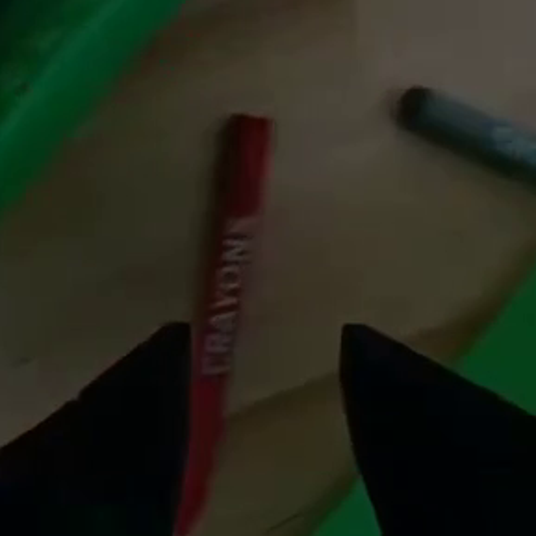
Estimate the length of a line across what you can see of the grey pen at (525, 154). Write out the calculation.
Physical span ≈ 1.0 cm
Opposite edges: (516, 176), (535, 132)
Apparent span = √((535 - 516)² + (176 - 132)²) = 48 px
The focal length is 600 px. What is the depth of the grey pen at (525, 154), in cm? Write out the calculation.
Depth = focal length · physical span / apparent span = 600 · 1.0 / 48 = 12.5 cm
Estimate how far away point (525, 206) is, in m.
0.138
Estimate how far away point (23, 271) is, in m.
0.114
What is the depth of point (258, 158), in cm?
11.7
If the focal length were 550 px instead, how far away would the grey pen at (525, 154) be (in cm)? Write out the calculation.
Depth = focal length · physical span / apparent span = 550 · 1.0 / 48 = 11.5 cm
